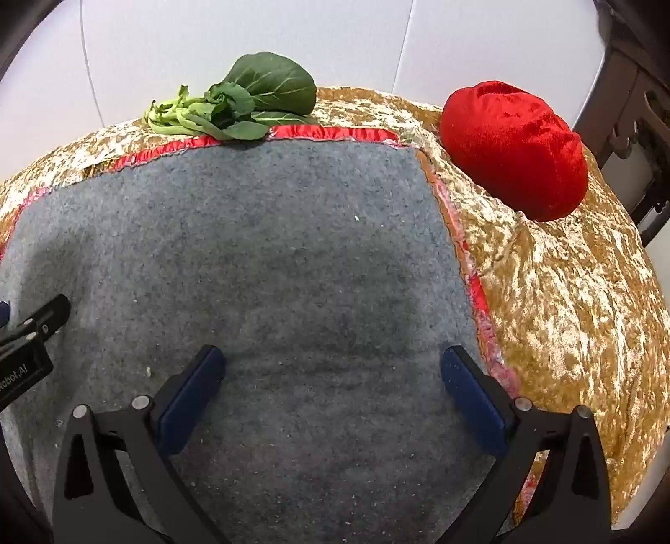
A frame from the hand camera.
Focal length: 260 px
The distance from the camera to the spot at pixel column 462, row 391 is 8.5 centimeters.
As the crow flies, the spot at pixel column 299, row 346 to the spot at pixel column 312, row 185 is 9.1 centimeters.
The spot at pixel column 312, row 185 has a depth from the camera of 14.3 centimeters.
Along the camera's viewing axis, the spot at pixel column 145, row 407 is 5.7 centimeters out.
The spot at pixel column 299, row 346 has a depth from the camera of 10.6 centimeters.
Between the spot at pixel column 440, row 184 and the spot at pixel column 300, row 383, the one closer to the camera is the spot at pixel column 300, row 383.
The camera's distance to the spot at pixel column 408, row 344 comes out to 10.8 centimeters.
